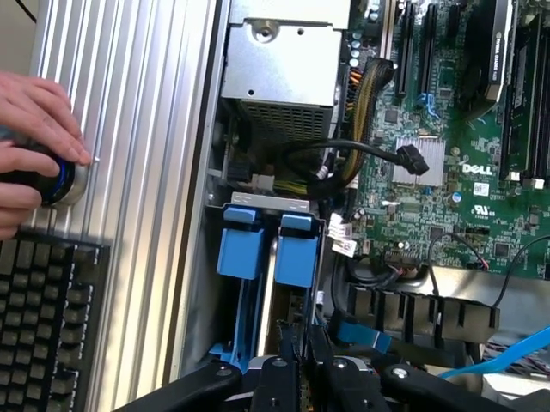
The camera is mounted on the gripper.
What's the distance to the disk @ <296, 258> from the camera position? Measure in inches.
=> 7.4 in from the camera.
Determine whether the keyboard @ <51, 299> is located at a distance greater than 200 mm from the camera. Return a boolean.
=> True
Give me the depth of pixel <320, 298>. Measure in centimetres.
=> About 23.7 cm.
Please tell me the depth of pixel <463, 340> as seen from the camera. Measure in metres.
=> Looks like 0.233 m.
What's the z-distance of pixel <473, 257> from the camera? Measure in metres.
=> 0.308 m or so.
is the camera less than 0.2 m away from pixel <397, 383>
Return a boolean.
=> True
